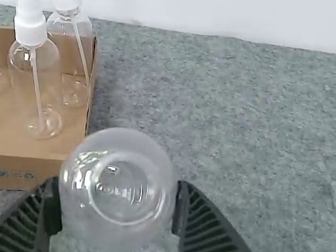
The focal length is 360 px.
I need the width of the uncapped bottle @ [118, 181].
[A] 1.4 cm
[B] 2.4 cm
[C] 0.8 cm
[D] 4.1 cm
[D]
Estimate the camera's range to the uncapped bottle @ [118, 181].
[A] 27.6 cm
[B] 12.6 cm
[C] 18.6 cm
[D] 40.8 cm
[B]
